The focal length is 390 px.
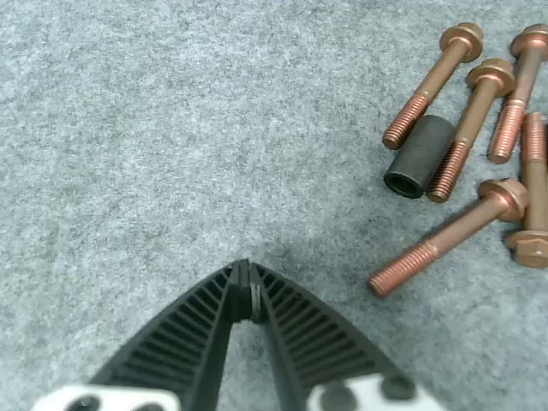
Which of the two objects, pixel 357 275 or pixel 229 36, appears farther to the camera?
pixel 229 36

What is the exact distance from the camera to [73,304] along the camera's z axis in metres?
0.16

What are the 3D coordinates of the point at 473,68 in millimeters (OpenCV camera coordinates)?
(97, -67, 189)

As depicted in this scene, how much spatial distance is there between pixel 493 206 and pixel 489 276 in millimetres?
29

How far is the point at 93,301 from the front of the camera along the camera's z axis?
156 mm

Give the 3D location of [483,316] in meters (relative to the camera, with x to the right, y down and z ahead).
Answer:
(0.084, 0.044, 0.155)

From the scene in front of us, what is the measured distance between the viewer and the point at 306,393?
2.93 inches

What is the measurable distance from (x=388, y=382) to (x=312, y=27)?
7.28 inches

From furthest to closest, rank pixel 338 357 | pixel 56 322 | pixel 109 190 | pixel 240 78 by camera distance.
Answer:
pixel 240 78, pixel 109 190, pixel 56 322, pixel 338 357

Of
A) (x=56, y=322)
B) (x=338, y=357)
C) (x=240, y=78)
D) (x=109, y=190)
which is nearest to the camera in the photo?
(x=338, y=357)

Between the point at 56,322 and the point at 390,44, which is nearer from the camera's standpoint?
the point at 56,322

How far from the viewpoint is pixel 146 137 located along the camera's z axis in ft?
0.60

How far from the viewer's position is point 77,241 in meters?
0.17

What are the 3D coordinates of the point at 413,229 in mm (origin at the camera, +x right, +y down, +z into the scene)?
(61, 10, 167)

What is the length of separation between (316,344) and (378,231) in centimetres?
8.9

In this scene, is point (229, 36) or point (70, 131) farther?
point (229, 36)

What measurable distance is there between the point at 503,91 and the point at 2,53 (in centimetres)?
25.3

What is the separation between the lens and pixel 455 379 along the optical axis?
14.6cm

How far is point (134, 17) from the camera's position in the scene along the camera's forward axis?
20.9cm

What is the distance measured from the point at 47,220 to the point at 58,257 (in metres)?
0.02

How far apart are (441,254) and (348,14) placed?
0.14 metres

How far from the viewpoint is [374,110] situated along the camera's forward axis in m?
0.19

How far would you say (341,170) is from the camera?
0.581 ft
